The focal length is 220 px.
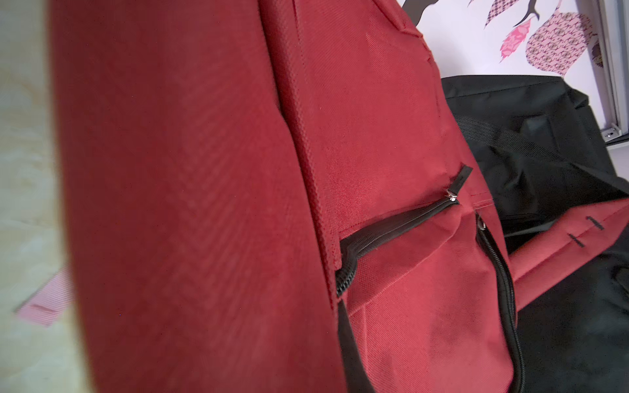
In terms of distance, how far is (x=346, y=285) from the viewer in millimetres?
95

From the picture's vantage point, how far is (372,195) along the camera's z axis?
0.130 meters

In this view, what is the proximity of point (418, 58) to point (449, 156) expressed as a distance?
0.101 meters

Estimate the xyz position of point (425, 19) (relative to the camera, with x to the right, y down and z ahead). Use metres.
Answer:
(0.209, -0.305, 0.418)

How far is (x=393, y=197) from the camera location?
144 millimetres

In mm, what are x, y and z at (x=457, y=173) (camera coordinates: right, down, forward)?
(147, -16, 228)

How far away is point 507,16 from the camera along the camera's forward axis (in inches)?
15.64

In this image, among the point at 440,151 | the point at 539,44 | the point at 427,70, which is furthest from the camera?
the point at 539,44

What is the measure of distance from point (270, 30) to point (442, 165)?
20.0cm

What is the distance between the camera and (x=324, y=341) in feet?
0.220

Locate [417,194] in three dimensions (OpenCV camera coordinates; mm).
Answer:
(76, 3, 165)

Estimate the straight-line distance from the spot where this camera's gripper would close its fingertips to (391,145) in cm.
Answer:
11.6

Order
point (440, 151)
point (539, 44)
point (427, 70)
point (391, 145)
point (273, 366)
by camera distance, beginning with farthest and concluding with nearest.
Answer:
point (539, 44)
point (427, 70)
point (440, 151)
point (391, 145)
point (273, 366)

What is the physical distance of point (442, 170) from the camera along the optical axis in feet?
0.690

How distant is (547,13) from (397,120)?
0.465 m

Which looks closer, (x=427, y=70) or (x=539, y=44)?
(x=427, y=70)

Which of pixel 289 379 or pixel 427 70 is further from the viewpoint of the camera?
pixel 427 70

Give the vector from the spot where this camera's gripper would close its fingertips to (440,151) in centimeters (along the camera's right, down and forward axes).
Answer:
(12.2, -8.6, 12.2)

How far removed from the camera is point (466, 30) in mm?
425

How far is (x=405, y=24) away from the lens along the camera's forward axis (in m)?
0.213

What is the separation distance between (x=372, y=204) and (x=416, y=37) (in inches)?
8.10

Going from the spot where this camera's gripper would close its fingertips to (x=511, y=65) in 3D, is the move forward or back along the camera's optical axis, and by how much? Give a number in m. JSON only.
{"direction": "forward", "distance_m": 0.371}

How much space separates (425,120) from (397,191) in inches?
3.99

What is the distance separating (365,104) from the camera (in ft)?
0.470

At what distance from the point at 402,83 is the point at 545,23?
437 mm

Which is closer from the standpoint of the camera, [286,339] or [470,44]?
[286,339]
